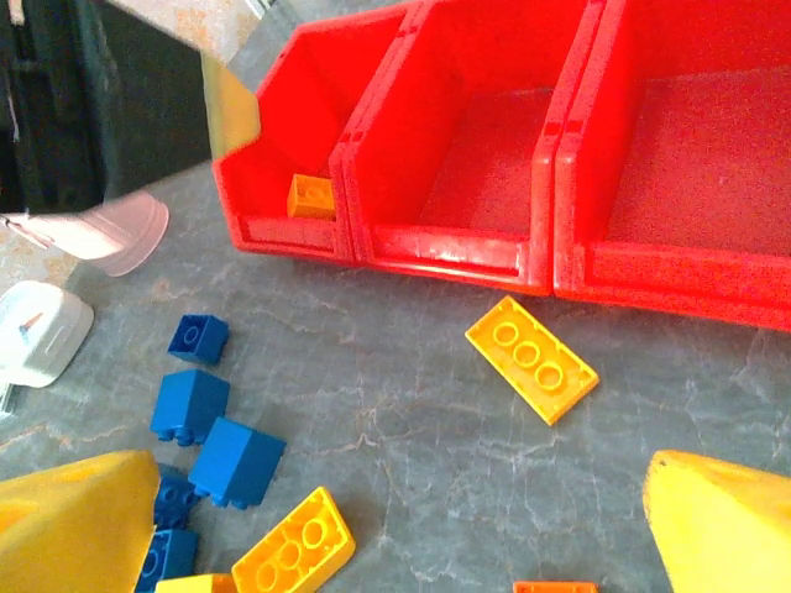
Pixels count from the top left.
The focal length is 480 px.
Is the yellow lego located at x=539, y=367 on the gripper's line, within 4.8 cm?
No

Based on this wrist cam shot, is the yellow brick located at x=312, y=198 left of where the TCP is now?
Yes

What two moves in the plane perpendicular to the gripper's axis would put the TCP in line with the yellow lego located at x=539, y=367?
Right: 6.7 cm, then down: 6.3 cm

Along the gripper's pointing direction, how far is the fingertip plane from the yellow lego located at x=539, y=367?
12.7 cm

